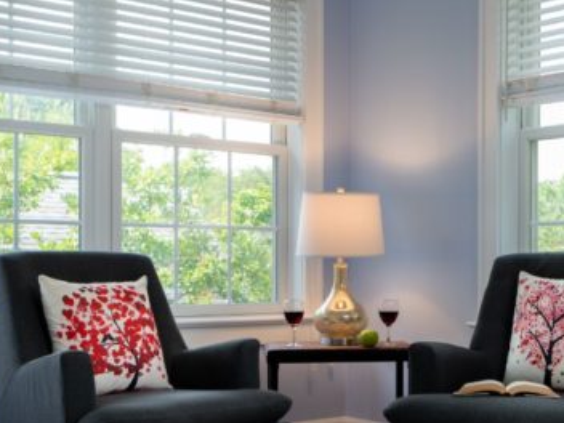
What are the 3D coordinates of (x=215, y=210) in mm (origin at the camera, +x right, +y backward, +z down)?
(-299, -4606, -3)

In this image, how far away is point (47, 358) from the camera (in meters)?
3.00

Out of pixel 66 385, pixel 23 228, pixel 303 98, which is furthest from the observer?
pixel 303 98

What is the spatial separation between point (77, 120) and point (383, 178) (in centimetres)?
140

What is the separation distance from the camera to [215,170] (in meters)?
4.64

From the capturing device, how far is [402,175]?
4.57m

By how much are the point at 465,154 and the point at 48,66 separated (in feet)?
5.70

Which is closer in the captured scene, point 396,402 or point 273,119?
point 396,402

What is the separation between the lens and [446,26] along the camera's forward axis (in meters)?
4.36

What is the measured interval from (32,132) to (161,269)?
2.63 ft

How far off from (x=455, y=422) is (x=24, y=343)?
1.39m

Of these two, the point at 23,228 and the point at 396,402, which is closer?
the point at 396,402

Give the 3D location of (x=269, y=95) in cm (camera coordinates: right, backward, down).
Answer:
(-5, -470, -54)

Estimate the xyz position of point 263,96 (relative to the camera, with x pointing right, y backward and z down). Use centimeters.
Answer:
(-8, -468, -53)

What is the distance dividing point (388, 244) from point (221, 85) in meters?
1.05

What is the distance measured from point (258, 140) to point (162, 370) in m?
1.60

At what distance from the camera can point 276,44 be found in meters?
4.73

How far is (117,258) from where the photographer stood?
12.2ft

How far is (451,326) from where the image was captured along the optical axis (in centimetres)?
428

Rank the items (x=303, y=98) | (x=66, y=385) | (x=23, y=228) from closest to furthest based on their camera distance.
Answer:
1. (x=66, y=385)
2. (x=23, y=228)
3. (x=303, y=98)

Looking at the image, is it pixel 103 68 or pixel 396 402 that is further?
pixel 103 68

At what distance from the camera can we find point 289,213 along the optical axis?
483 cm

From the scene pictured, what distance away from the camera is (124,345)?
11.2 feet
